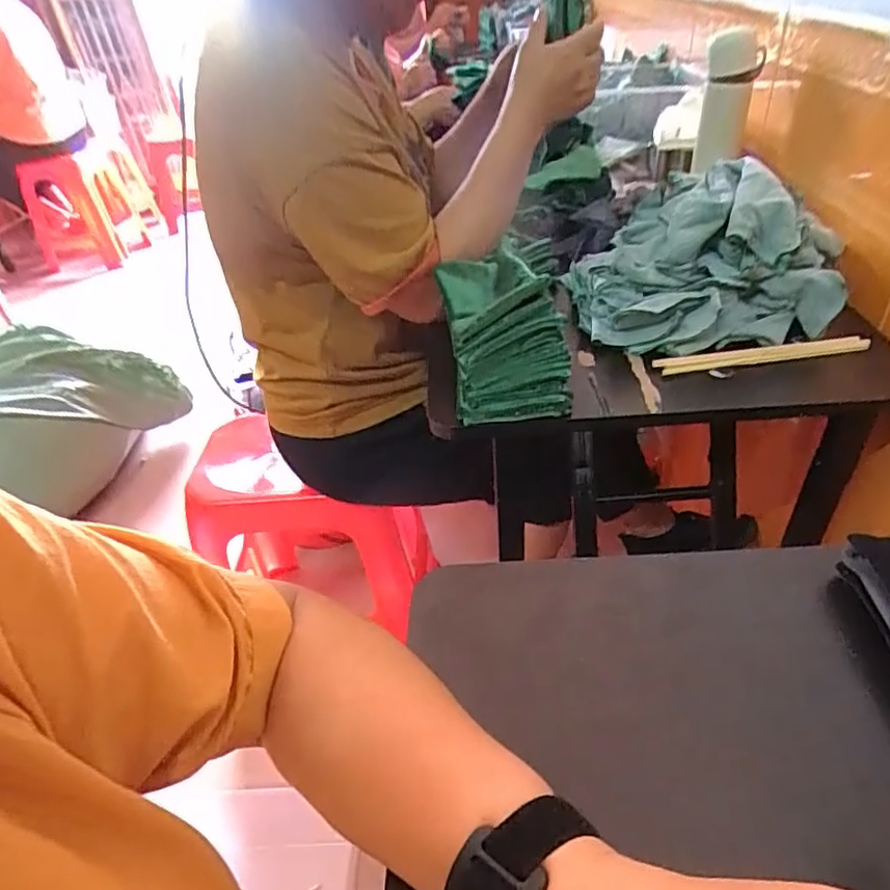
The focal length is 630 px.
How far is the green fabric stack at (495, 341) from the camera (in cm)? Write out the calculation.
Edges: (505, 235), (533, 419)
Real size ≈ 18.3 cm
Apparent size = √((533 - 505)² + (419 - 235)²) = 186 px
Depth = focal length × real size / apparent size = 630 × 18.3 / 186 = 62.0 cm
